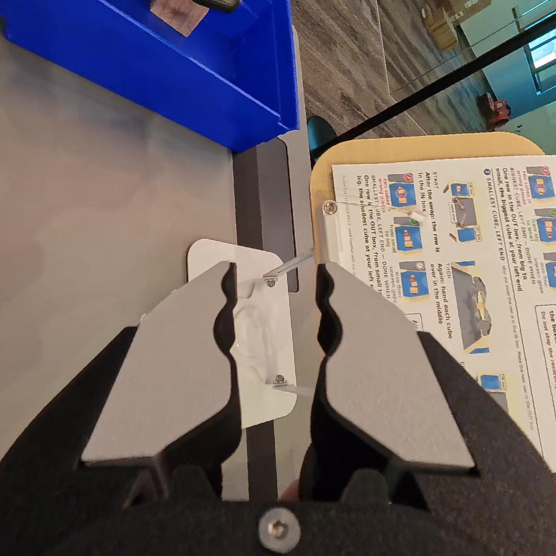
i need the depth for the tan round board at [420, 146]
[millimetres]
About 338 millimetres.
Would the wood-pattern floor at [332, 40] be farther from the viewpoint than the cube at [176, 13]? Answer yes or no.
Yes.
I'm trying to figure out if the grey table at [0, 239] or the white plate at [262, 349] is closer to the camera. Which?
The grey table.
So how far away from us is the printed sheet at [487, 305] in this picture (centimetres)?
About 30.5 centimetres.
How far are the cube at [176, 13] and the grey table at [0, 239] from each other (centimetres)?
About 34.5 centimetres.
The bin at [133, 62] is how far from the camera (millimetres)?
About 330 millimetres.
